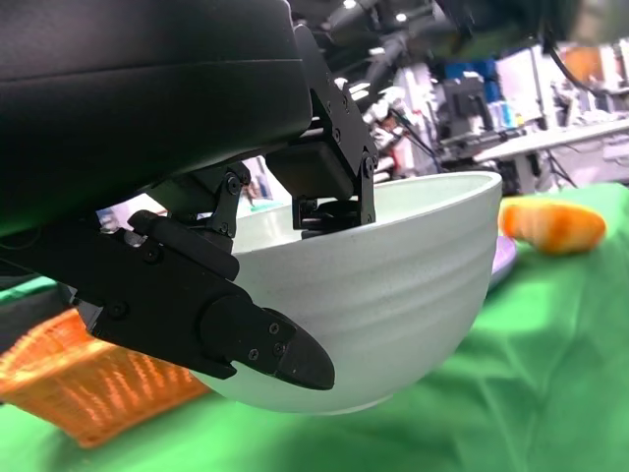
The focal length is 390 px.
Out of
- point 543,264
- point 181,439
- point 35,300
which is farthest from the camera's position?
point 35,300

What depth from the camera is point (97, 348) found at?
0.292m

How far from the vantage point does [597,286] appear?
0.331 meters

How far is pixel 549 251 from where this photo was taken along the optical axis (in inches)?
15.81

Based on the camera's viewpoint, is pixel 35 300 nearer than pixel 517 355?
No

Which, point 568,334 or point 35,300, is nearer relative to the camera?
point 568,334

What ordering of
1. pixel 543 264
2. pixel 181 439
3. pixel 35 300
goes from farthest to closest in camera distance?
1. pixel 35 300
2. pixel 543 264
3. pixel 181 439

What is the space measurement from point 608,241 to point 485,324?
0.199 m

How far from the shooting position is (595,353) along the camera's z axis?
254mm

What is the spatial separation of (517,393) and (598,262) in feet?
0.699

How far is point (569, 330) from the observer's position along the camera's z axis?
0.280 metres

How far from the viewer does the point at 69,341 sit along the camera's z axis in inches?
16.45

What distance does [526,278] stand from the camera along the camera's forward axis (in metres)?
0.375

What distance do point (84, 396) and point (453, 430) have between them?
10.81 inches

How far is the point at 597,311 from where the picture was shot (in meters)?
0.299

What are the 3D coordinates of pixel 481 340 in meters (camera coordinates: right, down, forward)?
(0.123, 0.080, 0.297)

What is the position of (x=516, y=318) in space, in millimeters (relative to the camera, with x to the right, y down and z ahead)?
(158, 66, 312)

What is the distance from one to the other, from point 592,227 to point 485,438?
10.82 inches

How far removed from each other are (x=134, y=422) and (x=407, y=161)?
3.209m

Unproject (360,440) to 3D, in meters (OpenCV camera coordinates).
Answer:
(0.024, 0.124, 0.235)

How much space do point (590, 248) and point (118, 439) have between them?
18.65 inches

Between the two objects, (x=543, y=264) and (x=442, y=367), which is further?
(x=543, y=264)

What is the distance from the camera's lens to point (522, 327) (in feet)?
0.971
